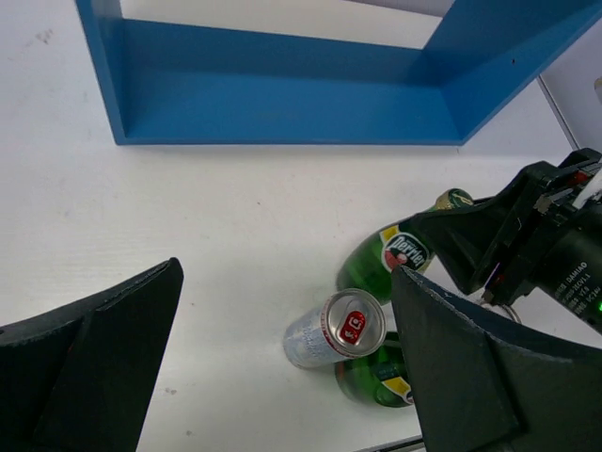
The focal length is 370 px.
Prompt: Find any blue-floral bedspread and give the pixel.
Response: Not visible

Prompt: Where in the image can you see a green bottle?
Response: (400, 254)

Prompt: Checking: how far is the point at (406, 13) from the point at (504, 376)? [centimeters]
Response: 79.2

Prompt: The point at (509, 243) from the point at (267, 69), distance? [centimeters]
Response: 42.4

